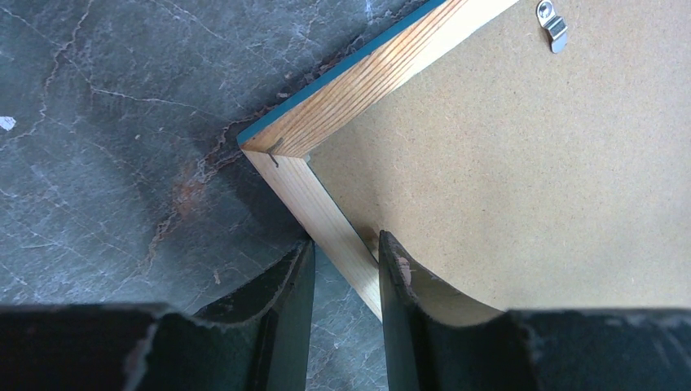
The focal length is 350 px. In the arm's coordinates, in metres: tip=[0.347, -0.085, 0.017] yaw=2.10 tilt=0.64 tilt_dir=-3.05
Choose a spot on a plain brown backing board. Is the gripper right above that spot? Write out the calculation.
Plain brown backing board: at (514, 162)
Where the gripper would land: (346, 240)
Error right in the image ≈ 0.081 m
Error up in the image ≈ 0.028 m
Image right, in the arm's axes = (cos(yaw), sin(yaw)) = (cos(2.10), sin(2.10)) = (-0.505, 0.863)
Image up, in the arm's axes = (-sin(yaw), cos(yaw)) = (-0.863, -0.505)
Move = error right · image right + error up · image up = 0.081 · (-0.505, 0.863) + 0.028 · (-0.863, -0.505) = (-0.065, 0.056) m
New position = tip + move = (0.347, -0.085) + (-0.065, 0.056) = (0.282, -0.029) m
Distance to move = √((-0.065)² + 0.056²) = 0.086 m
Lined up (within 0.02 m)? 0.086 ≥ 0.02, so no
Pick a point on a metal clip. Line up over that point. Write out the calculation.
Metal clip: at (552, 24)
Where the gripper would land: (346, 240)
Error right in the image ≈ 0.089 m
Error up in the image ≈ 0.086 m
Image right, in the arm's axes = (cos(yaw), sin(yaw)) = (cos(2.10), sin(2.10)) = (-0.505, 0.863)
Image up, in the arm's axes = (-sin(yaw), cos(yaw)) = (-0.863, -0.505)
Move = error right · image right + error up · image up = 0.089 · (-0.505, 0.863) + 0.086 · (-0.863, -0.505) = (-0.119, 0.033) m
New position = tip + move = (0.347, -0.085) + (-0.119, 0.033) = (0.228, -0.052) m
Distance to move = √((-0.119)² + 0.033²) = 0.123 m
Lined up already (within 0.02 m)? 0.123 ≥ 0.02, so no
